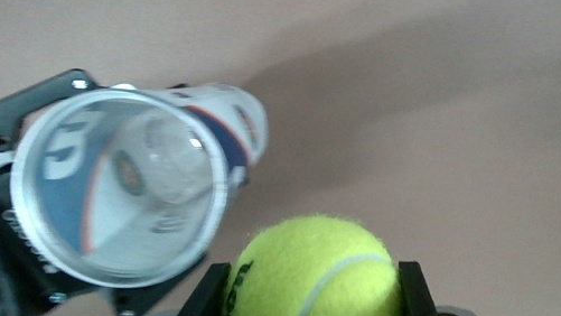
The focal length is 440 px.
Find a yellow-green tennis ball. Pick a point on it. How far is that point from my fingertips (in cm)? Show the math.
Where the fingertips would meet: at (314, 280), depth ~ 16.4 cm
Yellow-green tennis ball: at (311, 310), depth ~ 12.1 cm
Ahead = object depth - fingertip depth = 12.1 - 16.4 = -4.3 cm
Right of the fingertips ~ 0.2 cm
Down from the fingertips ~ -0.7 cm
Straight-line distance = sqrt(ahead**2 + right**2 + down**2) = sqrt((-4.3)**2 + 0.2**2 + (-0.7)**2) = 4.4 cm
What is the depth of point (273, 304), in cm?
12.3
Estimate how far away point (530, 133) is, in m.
0.389
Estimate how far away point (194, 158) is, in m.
0.249
